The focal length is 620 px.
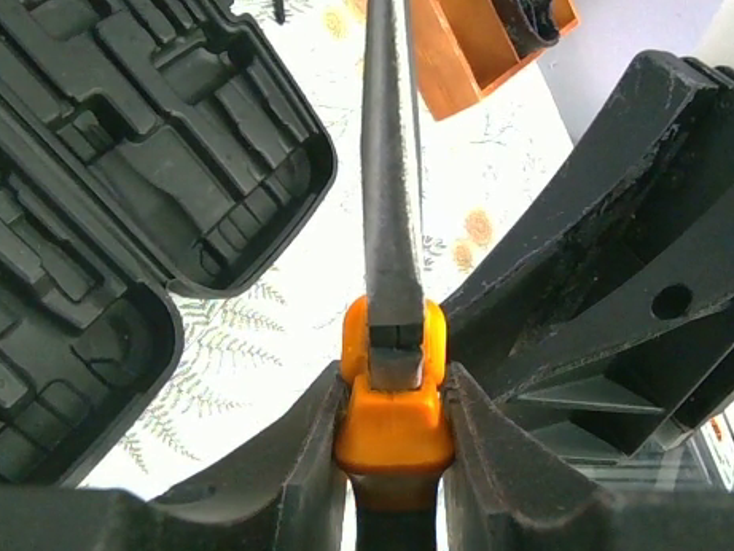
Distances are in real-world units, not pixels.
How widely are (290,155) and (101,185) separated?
0.405 ft

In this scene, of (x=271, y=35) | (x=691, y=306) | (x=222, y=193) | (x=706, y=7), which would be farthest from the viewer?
(x=706, y=7)

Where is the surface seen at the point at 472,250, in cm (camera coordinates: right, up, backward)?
(8.9, 2.1, -52.0)

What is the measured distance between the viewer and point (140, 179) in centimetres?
31.7

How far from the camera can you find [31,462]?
0.264 meters

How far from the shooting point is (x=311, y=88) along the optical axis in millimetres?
431

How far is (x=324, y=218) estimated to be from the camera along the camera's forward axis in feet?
1.357

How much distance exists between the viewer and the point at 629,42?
665 millimetres

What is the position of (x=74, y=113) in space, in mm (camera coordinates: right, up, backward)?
(-136, 75, -299)

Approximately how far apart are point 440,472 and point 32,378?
0.224 metres

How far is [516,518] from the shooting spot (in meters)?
0.053

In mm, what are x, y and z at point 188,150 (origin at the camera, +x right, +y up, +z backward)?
(-93, 66, -334)

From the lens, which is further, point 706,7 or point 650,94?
point 706,7

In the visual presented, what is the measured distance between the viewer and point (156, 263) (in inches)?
11.58

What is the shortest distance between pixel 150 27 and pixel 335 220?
0.518 ft

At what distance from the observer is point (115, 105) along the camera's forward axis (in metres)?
0.304

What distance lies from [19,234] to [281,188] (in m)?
0.150

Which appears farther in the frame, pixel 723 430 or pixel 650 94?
pixel 723 430

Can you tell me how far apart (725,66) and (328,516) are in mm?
152

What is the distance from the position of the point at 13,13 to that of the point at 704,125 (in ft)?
0.927

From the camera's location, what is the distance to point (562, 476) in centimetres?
7.7

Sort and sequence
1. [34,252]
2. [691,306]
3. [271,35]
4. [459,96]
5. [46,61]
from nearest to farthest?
[691,306] < [34,252] < [46,61] < [271,35] < [459,96]
